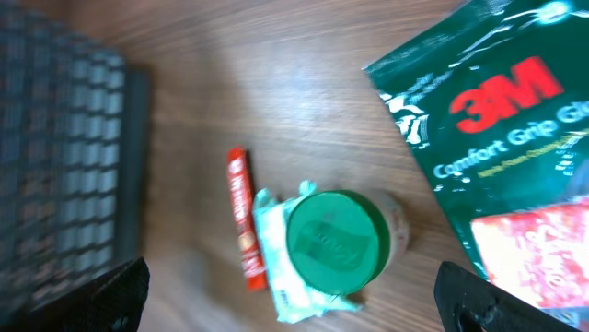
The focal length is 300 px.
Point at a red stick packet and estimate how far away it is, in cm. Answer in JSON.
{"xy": [237, 170], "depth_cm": 33.5}
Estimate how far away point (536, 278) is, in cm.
16.8
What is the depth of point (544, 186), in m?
0.182
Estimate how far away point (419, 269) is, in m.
0.236
